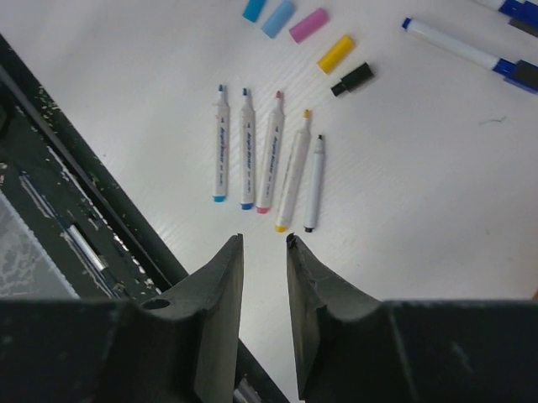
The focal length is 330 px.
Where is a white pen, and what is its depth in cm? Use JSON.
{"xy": [301, 142], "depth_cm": 28.3}
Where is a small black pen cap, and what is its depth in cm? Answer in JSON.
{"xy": [363, 73], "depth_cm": 25.3}
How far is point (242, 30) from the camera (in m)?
0.293
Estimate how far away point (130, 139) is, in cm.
35.8
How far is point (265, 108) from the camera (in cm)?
29.7
